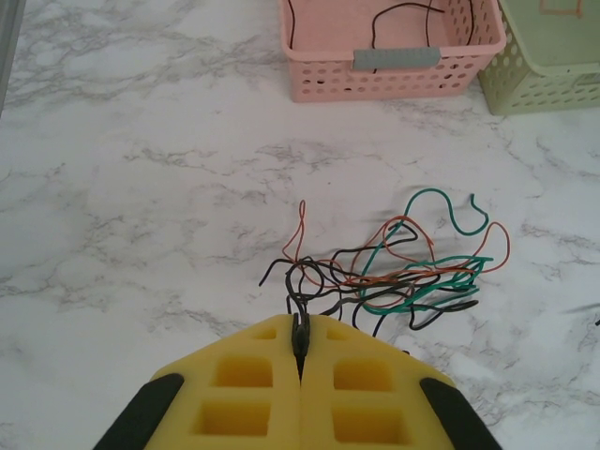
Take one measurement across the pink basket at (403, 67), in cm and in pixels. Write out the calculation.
Physical size: about 19.8 cm
Edge pixels: (284, 51), (500, 51)
Size in pixels = 500 - 284 = 216 px
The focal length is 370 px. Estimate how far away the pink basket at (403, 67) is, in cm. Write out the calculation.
Distance = focal length * physical size / size in pixels = 370 * 19.8 / 216 = 33.9 cm
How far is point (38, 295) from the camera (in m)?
0.338
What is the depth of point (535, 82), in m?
0.346
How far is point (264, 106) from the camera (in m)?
0.408
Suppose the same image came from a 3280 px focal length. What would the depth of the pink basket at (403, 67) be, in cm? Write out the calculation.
Distance = focal length * physical size / size in pixels = 3280 * 19.8 / 216 = 300.7 cm
